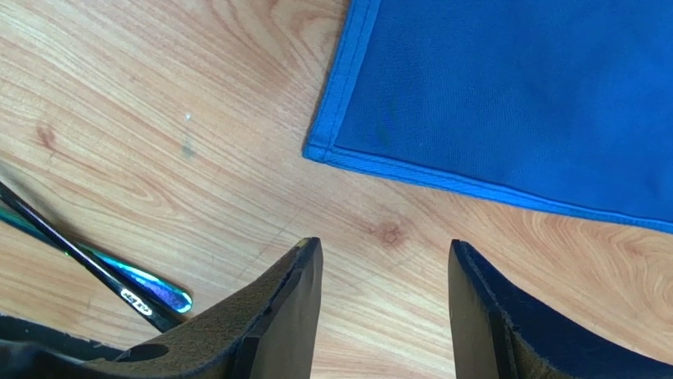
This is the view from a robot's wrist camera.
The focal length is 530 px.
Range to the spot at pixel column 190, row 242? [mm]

~219 mm.

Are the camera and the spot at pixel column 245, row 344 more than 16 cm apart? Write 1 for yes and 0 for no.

0

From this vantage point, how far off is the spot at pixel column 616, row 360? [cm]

~6.9 cm.

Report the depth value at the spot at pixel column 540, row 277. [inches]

~10.1 in.

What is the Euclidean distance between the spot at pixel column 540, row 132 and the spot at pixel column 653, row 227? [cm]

~9.0 cm.

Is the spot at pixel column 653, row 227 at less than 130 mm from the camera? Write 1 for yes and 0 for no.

0

